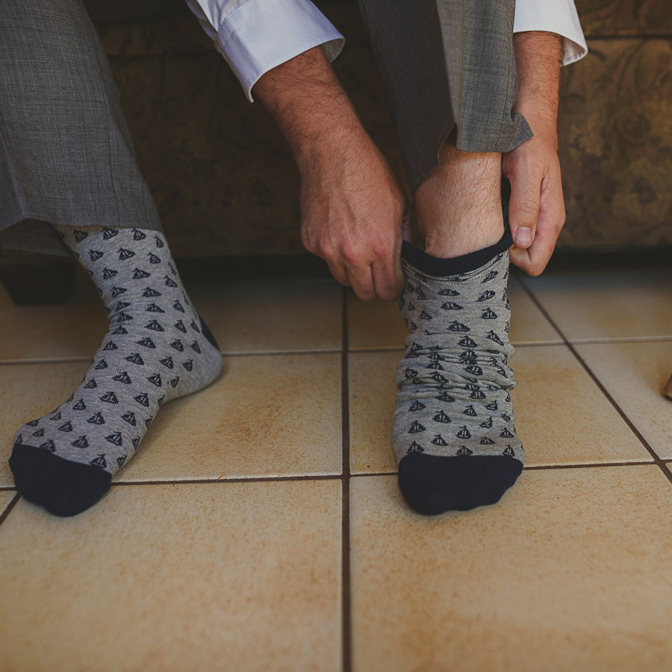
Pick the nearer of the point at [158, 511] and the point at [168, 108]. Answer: The point at [158, 511]
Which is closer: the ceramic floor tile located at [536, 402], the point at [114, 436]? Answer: The point at [114, 436]
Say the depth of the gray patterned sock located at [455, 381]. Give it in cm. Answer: ~52.6 centimeters
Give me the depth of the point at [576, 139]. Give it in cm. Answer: ~74.9 centimeters
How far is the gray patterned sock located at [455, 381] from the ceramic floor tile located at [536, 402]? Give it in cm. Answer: ~10.9 centimeters
